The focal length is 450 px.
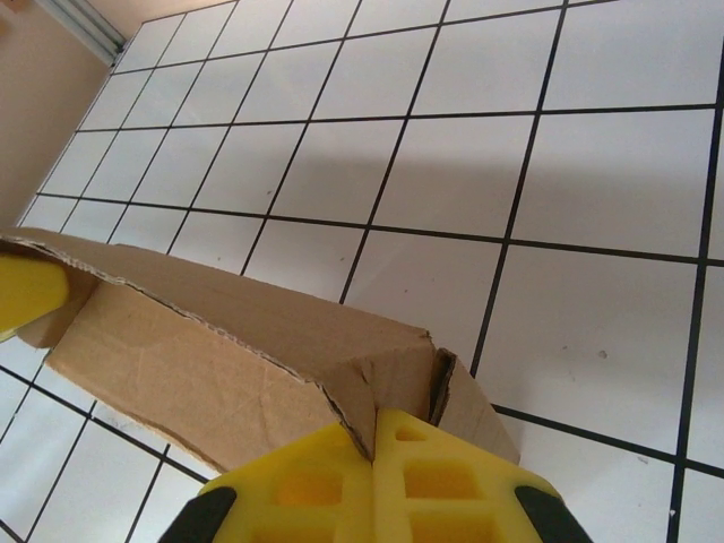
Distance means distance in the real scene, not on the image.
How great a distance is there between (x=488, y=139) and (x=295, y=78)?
22.3cm

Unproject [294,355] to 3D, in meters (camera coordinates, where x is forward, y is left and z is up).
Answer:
(0.079, 0.012, -0.014)

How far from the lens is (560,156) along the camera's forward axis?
11.23 inches

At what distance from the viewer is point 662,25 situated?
0.958ft

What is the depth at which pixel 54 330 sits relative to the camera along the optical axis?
16.6 centimetres

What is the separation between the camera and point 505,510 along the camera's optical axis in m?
0.057

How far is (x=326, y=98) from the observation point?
409mm

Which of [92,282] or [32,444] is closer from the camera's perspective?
[92,282]

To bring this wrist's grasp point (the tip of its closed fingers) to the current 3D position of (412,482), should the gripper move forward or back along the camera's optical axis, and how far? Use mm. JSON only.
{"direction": "back", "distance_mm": 23}

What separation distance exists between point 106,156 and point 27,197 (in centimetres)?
15.0

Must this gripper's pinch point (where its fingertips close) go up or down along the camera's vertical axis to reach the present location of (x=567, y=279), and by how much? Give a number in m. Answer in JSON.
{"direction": "up", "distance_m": 0.032}

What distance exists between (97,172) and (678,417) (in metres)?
0.601

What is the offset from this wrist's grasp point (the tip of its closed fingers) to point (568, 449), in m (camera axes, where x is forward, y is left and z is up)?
(0.126, -0.100, -0.051)

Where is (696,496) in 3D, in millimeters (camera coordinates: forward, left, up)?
(192, -145, -95)

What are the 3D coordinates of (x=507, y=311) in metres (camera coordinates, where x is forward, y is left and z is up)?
(0.259, -0.085, -0.021)

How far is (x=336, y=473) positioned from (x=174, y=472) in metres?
0.293

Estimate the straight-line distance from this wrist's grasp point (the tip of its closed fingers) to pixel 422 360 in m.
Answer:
0.022

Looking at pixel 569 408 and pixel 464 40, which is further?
pixel 464 40

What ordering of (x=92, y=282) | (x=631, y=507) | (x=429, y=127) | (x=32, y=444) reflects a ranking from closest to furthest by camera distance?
(x=92, y=282) → (x=631, y=507) → (x=429, y=127) → (x=32, y=444)

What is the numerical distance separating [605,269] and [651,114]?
10.7 centimetres

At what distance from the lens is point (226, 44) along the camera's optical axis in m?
0.528

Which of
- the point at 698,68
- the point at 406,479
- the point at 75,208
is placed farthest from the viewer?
the point at 75,208

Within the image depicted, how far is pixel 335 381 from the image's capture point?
0.239 ft

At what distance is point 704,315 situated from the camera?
0.713 feet

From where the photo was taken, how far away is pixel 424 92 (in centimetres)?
35.9

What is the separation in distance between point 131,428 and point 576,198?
0.358 metres

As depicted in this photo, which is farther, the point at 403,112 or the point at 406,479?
the point at 403,112
